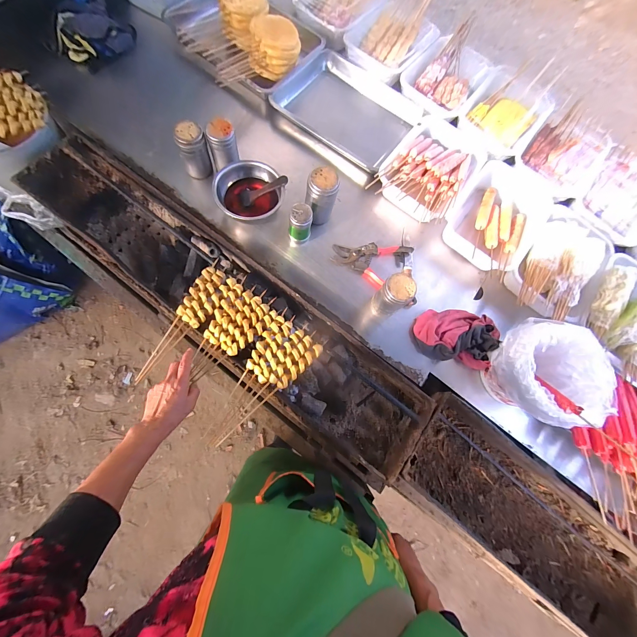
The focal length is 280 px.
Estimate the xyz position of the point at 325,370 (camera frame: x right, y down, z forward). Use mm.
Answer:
(16, 121, 653)

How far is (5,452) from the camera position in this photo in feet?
3.46

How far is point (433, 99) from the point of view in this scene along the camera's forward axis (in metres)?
0.79

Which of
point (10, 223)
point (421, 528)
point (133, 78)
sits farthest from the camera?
point (421, 528)

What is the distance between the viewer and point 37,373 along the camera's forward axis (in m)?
1.18

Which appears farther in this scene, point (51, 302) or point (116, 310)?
point (116, 310)

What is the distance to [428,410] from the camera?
58.6 cm

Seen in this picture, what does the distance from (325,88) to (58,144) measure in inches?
27.44

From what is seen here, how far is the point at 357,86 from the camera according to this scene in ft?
2.72

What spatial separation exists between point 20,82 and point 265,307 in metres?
0.76

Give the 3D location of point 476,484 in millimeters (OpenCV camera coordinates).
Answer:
(354, 373, 635)

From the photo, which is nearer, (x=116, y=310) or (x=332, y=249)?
(x=332, y=249)

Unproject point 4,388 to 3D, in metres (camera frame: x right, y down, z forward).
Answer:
(-1.257, 0.280, 1.132)

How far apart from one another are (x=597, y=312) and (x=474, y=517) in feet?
1.73

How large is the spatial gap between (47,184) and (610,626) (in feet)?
5.09

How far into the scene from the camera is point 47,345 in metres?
1.19

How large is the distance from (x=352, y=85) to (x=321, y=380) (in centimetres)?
85.2

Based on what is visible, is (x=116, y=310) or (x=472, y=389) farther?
(x=116, y=310)

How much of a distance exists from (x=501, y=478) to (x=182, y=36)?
4.228 feet

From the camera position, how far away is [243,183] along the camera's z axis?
672mm

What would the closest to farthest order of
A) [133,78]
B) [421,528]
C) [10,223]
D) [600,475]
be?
[600,475] < [133,78] < [10,223] < [421,528]

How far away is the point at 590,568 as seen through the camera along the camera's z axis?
0.61m

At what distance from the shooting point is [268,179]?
2.166ft
